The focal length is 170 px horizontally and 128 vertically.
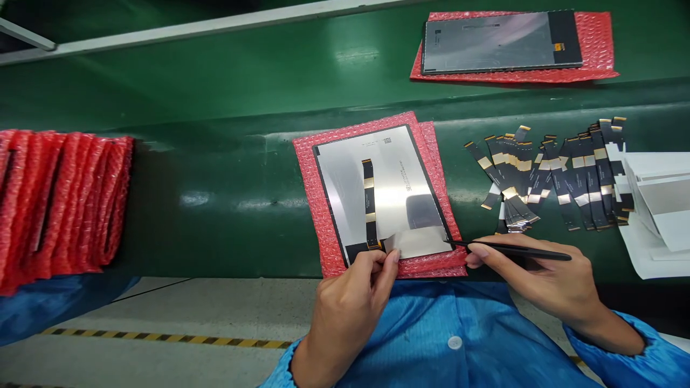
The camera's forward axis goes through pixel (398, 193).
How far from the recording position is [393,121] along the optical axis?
0.246 m

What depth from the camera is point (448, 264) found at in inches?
8.46

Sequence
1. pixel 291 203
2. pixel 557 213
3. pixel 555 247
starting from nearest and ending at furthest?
pixel 555 247, pixel 557 213, pixel 291 203

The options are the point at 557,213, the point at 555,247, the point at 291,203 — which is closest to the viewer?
the point at 555,247

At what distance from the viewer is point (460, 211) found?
233 millimetres

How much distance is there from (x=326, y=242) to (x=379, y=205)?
10.3cm

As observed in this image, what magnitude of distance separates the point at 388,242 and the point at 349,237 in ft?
0.193

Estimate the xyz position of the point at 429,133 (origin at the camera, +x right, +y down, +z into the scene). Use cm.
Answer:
(4.5, -11.5, 24.5)

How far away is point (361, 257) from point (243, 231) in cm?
21.6

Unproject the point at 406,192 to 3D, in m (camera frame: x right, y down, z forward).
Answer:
(0.010, -0.001, 0.229)

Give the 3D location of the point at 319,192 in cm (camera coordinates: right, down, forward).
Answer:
(-11.6, 0.0, 24.5)

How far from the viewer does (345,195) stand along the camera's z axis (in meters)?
0.238

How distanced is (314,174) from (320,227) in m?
0.102

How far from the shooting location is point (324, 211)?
243 millimetres

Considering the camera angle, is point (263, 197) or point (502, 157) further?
point (263, 197)

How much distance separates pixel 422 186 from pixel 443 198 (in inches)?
1.38

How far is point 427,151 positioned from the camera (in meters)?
0.239

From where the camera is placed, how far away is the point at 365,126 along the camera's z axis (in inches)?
9.85

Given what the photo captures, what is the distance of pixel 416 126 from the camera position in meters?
0.242

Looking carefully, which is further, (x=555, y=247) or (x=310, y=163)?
(x=310, y=163)

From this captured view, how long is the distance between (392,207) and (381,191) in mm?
33

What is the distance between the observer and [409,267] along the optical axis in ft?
0.716
